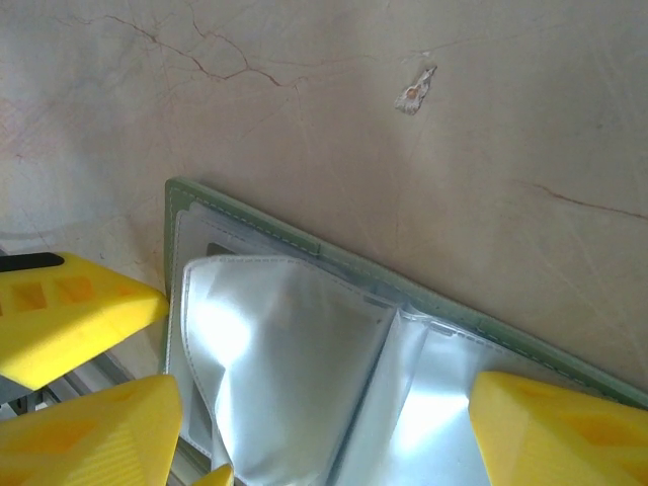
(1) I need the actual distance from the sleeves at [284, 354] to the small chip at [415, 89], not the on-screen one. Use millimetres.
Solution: That's roughly 81 millimetres.
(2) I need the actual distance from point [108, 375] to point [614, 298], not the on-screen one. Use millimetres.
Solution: That's roughly 220 millimetres.
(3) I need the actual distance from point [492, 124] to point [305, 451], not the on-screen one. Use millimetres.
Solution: That's roughly 108 millimetres.
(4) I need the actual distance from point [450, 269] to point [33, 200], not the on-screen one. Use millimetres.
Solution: That's roughly 206 millimetres.
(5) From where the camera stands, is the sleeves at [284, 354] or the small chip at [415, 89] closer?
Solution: The small chip is the nearer one.
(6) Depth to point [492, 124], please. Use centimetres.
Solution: Around 8.1 centimetres.
